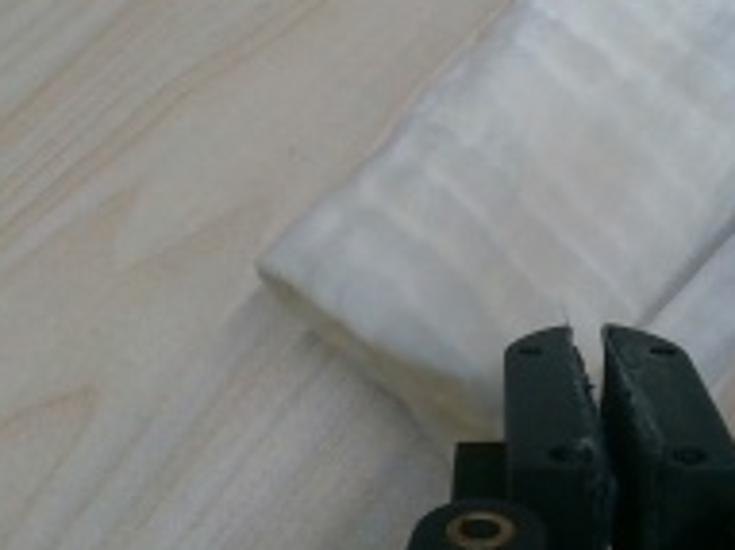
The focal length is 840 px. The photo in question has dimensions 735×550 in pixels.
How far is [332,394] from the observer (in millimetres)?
135

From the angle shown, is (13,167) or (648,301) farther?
(13,167)

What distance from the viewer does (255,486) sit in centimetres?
13.1

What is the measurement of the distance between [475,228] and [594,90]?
0.129 ft

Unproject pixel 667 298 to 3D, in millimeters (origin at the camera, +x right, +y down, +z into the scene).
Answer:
(44, 3, 117)

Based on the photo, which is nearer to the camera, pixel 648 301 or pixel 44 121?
pixel 648 301

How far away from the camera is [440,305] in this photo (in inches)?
4.65

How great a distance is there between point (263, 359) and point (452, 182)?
0.042 metres

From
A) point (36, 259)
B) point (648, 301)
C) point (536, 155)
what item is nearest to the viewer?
point (648, 301)

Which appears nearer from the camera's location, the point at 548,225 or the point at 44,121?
the point at 548,225

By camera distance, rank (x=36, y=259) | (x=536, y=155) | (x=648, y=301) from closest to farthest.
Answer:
(x=648, y=301) → (x=536, y=155) → (x=36, y=259)

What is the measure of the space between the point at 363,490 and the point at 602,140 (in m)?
0.070

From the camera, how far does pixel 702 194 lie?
132 millimetres

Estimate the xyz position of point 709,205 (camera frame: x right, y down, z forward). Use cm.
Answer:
(5.6, -1.2, 13.1)

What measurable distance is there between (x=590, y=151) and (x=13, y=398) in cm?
10.4

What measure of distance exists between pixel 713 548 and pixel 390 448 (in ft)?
0.209

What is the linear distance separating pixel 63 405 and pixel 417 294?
0.209 ft

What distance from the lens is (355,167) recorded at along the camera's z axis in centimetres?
15.1

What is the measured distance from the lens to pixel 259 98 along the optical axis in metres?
0.162

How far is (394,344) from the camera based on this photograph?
118mm

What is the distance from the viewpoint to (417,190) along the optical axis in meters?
0.130

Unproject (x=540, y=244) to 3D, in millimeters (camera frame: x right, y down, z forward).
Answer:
(26, -5, 121)

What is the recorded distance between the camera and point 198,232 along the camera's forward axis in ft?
0.501
